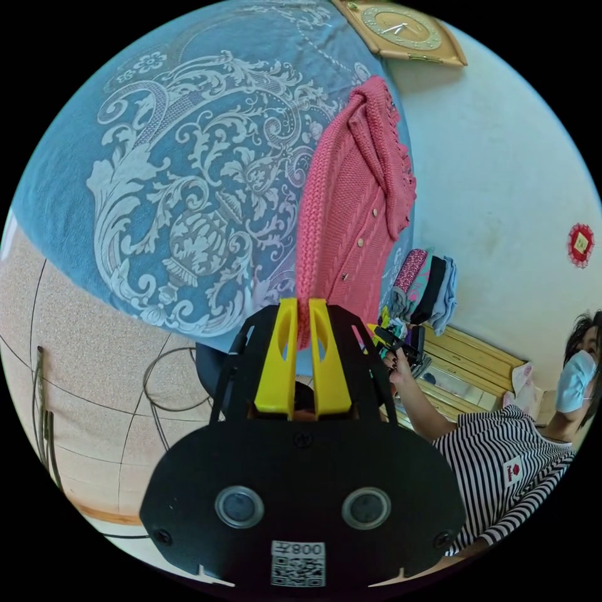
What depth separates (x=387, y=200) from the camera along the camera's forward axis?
1.692ft

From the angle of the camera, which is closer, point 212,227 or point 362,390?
point 362,390

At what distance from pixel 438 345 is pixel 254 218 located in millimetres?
2465

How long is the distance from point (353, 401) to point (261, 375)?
0.040 metres

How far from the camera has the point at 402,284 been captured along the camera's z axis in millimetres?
1099

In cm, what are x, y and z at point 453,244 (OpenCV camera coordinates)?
(116.0, -47.2, 100.3)

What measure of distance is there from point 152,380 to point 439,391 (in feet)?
9.060

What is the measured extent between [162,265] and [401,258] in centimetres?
125.6

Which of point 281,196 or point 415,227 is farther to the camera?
point 415,227

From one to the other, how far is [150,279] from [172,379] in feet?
3.401

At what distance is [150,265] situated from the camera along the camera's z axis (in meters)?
0.156

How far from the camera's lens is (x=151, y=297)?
170 millimetres

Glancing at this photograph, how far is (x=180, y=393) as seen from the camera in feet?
2.997

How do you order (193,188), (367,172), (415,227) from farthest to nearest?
(415,227), (367,172), (193,188)

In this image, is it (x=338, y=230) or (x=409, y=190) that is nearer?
(x=338, y=230)

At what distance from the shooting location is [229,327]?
274mm

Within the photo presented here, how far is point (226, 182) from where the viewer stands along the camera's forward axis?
0.614 feet

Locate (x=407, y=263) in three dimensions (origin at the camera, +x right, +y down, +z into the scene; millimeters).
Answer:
(782, -320, 1143)

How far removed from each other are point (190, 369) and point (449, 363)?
265.7cm

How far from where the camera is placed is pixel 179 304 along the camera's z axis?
200 millimetres

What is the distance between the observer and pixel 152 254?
0.154 meters

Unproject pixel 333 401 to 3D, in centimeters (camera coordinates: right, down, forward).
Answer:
(1.3, 3.8, 6.4)

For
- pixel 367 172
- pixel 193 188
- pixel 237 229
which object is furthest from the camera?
pixel 367 172
